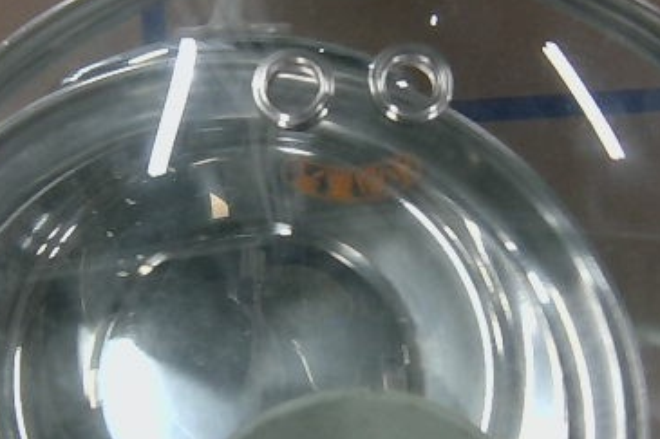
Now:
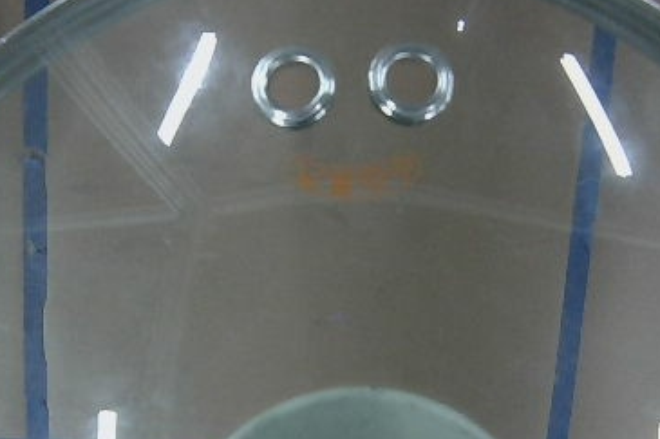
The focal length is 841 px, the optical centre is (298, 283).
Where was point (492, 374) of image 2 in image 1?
out of view
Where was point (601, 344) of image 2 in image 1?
out of view
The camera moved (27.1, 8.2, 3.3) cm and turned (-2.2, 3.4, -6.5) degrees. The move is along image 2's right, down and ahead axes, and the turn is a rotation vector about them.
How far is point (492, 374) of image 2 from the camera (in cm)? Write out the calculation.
Same point in image 1: out of view, so can't triangulate
Depth ≈ 38.2 cm
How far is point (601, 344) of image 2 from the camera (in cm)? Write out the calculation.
Same point in image 1: out of view, so can't triangulate
Depth ≈ 37.9 cm
